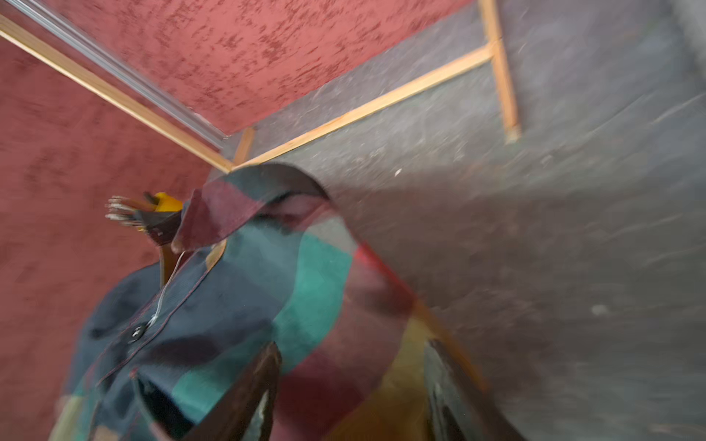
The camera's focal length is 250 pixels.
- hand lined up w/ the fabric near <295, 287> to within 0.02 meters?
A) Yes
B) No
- B)
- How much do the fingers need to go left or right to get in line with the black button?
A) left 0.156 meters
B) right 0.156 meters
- A)
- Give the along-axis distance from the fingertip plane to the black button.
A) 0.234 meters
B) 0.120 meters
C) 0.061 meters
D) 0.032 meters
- C)
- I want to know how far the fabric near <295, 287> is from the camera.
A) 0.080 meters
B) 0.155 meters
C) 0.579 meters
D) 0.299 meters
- B)
